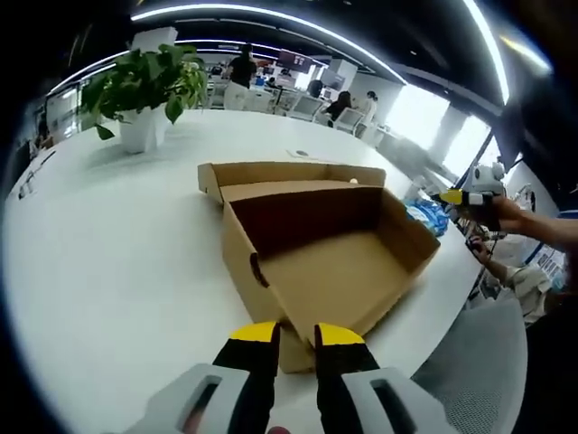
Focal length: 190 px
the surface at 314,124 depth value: 1.024 m.
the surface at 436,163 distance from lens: 3.224 m.
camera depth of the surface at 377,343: 0.204 m.
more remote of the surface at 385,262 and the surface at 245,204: The surface at 385,262.
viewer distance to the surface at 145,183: 0.271 m.
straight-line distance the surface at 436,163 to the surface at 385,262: 4.520 m.
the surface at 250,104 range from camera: 2.304 m.
